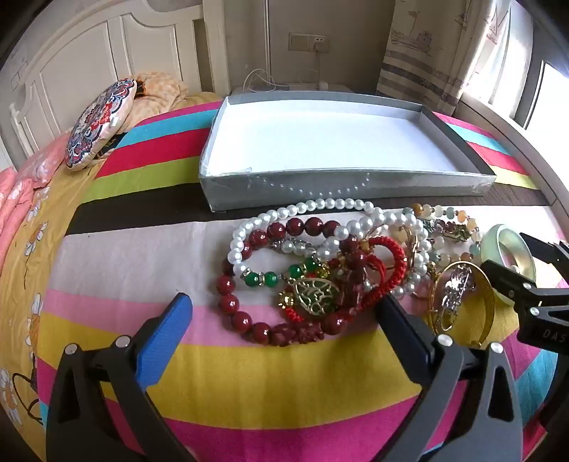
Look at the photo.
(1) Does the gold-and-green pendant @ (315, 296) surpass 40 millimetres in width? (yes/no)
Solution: no
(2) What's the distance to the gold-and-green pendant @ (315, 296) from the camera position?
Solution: Around 0.107 metres.
